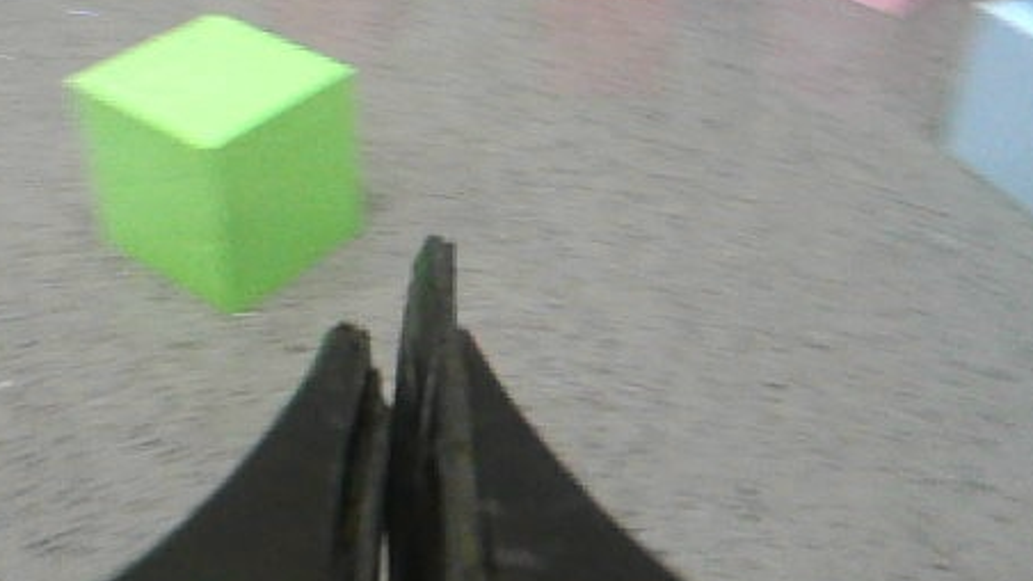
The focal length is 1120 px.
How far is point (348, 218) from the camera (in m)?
0.365
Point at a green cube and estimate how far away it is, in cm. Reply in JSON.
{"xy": [218, 124], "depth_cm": 31.3}
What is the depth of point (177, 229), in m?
0.333
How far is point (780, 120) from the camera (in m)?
0.436
